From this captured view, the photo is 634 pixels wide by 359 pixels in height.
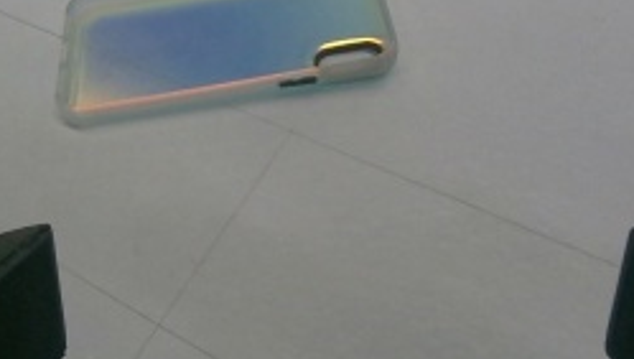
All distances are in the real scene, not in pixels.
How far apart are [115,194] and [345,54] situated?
0.115m

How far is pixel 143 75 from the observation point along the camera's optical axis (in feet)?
0.820

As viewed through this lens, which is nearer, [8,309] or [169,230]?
[8,309]

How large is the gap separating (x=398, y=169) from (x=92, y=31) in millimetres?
163

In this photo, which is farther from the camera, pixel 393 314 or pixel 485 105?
pixel 485 105

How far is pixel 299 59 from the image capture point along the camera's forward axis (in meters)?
0.248

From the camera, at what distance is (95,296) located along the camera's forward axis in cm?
19.6

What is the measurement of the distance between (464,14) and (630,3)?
71 millimetres

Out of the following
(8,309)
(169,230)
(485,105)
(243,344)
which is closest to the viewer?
(8,309)

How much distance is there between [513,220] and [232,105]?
121 millimetres

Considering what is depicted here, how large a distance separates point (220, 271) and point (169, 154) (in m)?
0.058

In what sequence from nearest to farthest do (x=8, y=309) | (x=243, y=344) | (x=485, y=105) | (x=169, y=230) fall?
(x=8, y=309) → (x=243, y=344) → (x=169, y=230) → (x=485, y=105)

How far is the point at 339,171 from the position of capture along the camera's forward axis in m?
0.218

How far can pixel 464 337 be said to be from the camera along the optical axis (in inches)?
7.21

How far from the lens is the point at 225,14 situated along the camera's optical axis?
266 millimetres

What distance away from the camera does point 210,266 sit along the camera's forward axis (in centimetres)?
20.0

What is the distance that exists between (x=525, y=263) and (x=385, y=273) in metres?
0.048

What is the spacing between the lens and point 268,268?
199 mm

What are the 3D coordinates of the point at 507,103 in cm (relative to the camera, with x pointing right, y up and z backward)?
(7.7, 3.1, -23.1)

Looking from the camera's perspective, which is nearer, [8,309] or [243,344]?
[8,309]

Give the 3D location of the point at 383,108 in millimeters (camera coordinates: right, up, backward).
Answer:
(27, 29, -233)

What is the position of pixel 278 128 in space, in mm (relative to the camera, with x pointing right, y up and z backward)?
(-16, 21, -230)

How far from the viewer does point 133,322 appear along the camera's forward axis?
7.50 inches
